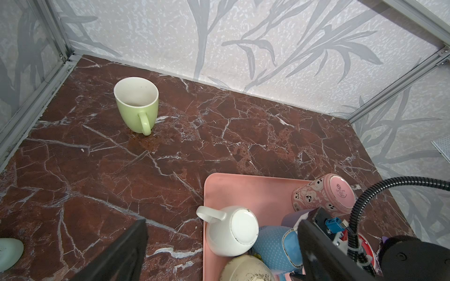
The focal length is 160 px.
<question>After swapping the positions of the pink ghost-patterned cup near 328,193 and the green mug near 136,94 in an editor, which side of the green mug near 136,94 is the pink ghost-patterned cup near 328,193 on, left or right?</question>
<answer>left</answer>
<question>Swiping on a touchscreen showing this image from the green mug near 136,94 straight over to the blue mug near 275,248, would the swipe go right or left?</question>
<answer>right</answer>
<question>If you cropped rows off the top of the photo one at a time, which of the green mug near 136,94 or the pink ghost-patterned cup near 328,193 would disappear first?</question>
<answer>the green mug</answer>
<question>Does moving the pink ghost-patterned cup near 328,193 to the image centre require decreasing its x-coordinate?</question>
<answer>yes</answer>
